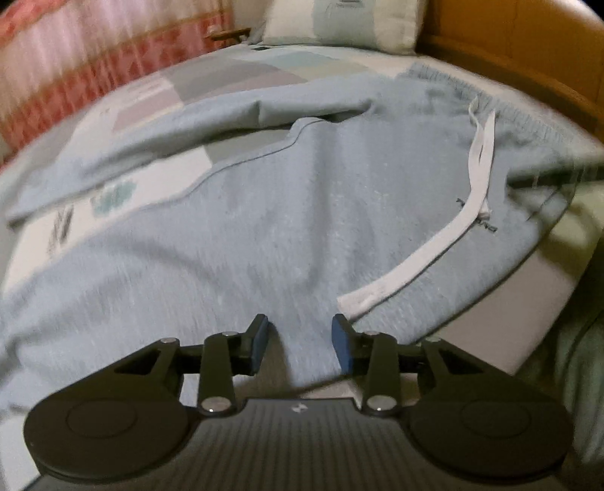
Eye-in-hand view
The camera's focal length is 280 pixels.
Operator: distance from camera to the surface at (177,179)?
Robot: 29.6cm
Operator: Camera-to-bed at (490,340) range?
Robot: 14.7cm
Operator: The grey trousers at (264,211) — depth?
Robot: 23.6cm
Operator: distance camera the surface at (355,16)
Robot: 59.1cm
